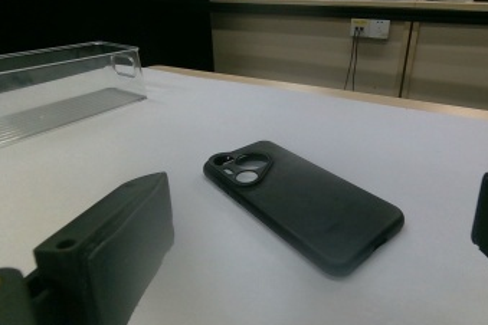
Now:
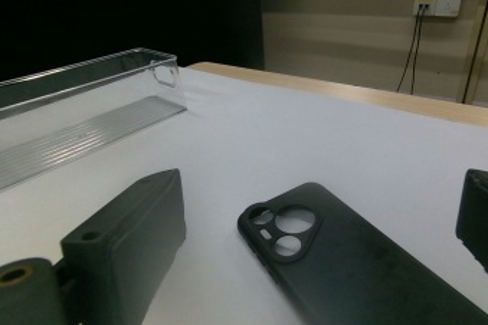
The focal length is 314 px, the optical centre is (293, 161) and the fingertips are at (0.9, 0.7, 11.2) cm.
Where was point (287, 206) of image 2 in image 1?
[245, 155]
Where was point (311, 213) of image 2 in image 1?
[265, 158]
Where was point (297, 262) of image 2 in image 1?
[255, 185]
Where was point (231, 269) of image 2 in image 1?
[200, 198]
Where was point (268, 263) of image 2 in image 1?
[231, 190]
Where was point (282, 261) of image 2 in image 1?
[242, 185]
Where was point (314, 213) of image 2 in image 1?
[267, 157]
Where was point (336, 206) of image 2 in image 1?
[285, 153]
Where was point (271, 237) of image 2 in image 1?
[232, 173]
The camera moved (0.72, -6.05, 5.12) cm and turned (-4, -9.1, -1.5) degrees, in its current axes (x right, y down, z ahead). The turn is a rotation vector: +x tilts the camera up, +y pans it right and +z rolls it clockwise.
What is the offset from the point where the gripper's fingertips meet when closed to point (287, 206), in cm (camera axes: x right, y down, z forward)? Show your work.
Same point in image 1: (245, 155)
Lens distortion: small
With the camera's turn undone = (245, 155) rotated by (4, 9.1, 1.5) degrees = (296, 133)
Shift in y = 133 - 206 = -73 px
Pixels from centre = 133 - 161 = -28 px
Depth = (focal length * move down - pixels from centre * move ahead) / shift = (314 * (-6.05) - (-28) * 5.12) / (-73) = (-1899.7 - (-143.36)) / (-73) = -1756.34 / (-73) = 24.1 cm
Right of the camera = (x - centre x) * depth / focal length = (287 - 293) * 24.1 / 314 = -0.5 cm
Down from the camera = (y - centre y) * depth / focal length = (206 - 161) * 24.1 / 314 = 3.5 cm
From the fingertips = (right, down, depth) - fingertips = (-0.5, 3.5, 24.1) - (0.9, 0.7, 11.2) = (-1.4, 2.8, 12.9) cm
Between the fingers? no
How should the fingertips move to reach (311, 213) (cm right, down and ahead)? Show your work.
Same point in image 1: (265, 158)
Lens distortion: small
With the camera's turn undone = (265, 158) rotated by (4, 9.1, 1.5) degrees = (315, 136)
Shift in y = 136 - 213 = -77 px
Pixels from centre = 136 - 161 = -25 px
Depth = (focal length * move down - pixels from centre * move ahead) / shift = (314 * (-6.05) - (-25) * 5.12) / (-77) = (-1899.7 - (-128)) / (-77) = -1771.7 / (-77) = 23.0 cm
Right of the camera = (x - centre x) * depth / focal length = (311 - 293) * 23.0 / 314 = 1.3 cm
Down from the camera = (y - centre y) * depth / focal length = (213 - 161) * 23.0 / 314 = 3.8 cm
From the fingertips = (right, down, depth) - fingertips = (1.3, 3.8, 23.0) - (0.9, 0.7, 11.2) = (0.4, 3.1, 11.8) cm
Between the fingers? no
